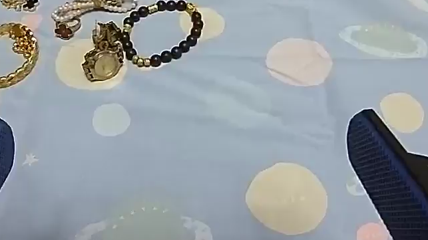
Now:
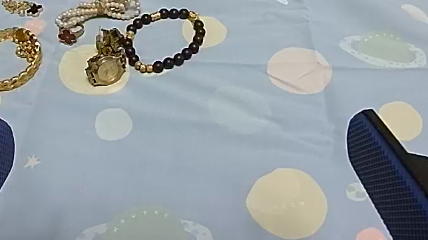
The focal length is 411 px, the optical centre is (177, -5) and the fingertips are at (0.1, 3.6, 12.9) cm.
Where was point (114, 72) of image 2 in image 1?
[111, 66]
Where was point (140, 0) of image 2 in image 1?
out of view
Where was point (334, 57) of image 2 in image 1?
[334, 48]
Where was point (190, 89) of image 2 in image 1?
[189, 82]
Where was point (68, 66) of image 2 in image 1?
[65, 61]
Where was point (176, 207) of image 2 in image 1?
[176, 202]
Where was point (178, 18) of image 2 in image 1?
[175, 10]
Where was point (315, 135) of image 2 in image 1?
[316, 128]
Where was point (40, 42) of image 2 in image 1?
[37, 38]
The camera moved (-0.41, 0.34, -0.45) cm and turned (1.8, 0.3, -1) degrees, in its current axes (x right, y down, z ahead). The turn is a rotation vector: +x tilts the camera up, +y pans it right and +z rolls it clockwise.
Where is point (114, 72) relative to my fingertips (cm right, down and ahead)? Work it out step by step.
Match in image 1: (111, 66)
Lens distortion: small
With the camera's turn undone = (111, 66) rotated by (-1.8, -0.3, 1) degrees = (107, 78)
Parallax in x = 107 - 114 = -7 px, too small to triangulate
Depth ≈ 28.8 cm
Right of the camera = (x - centre x) * depth / focal length = (114 - 177) * 28.8 / 411 = -4.4 cm
Down from the camera = (y - centre y) * depth / focal length = (72 - (-5)) * 28.8 / 411 = 5.4 cm
Offset = (right, down, depth) - fingertips = (-4.4, 5.4, 28.8) - (0.1, 3.6, 12.9) = (-4.5, 1.8, 15.9) cm
Between the fingers? no
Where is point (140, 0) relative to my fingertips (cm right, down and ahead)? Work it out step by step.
Match in image 1: out of view, so can't triangulate
Depth ≈ 34.8 cm
Right of the camera = (x - centre x) * depth / focal length = (140 - 177) * 34.8 / 411 = -3.1 cm
Down from the camera = (y - centre y) * depth / focal length = (0 - (-5)) * 34.8 / 411 = 0.4 cm
Offset = (right, down, depth) - fingertips = (-3.1, 0.4, 34.8) - (0.1, 3.6, 12.9) = (-3.2, -3.2, 21.9) cm
Between the fingers? no
